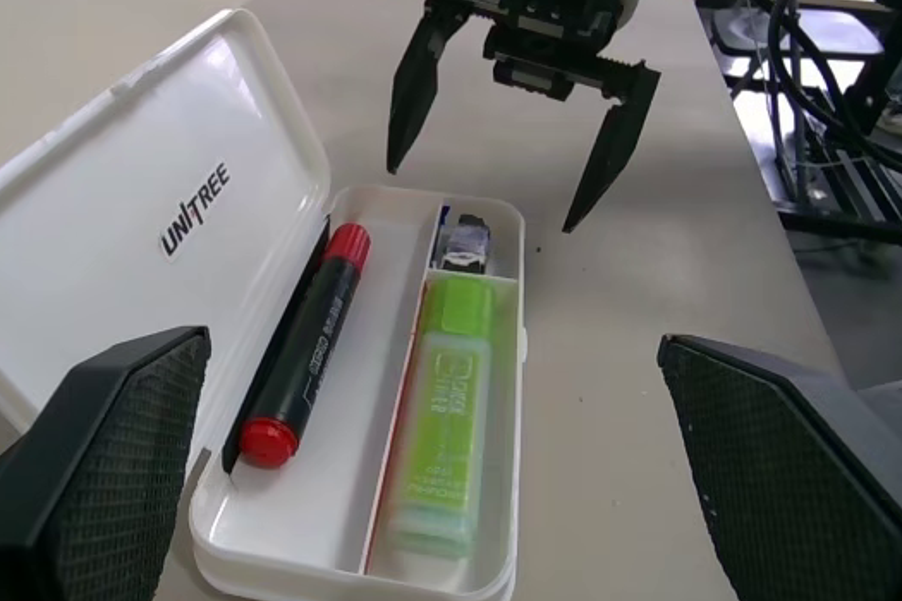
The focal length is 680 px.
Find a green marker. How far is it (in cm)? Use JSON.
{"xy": [433, 521], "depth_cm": 17.4}
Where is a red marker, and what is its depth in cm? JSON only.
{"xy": [274, 428], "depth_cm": 19.3}
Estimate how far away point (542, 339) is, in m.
0.241
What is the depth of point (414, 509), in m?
0.176
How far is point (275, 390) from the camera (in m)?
0.202
